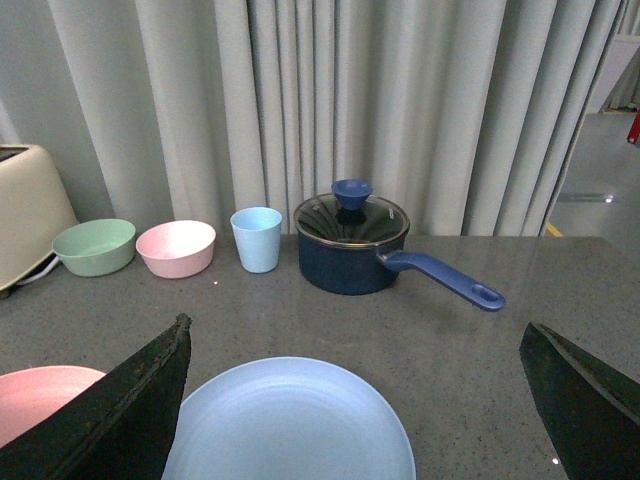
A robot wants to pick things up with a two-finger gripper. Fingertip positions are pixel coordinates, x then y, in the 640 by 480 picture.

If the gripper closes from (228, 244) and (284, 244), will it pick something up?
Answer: Yes

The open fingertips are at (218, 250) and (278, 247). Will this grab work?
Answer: No

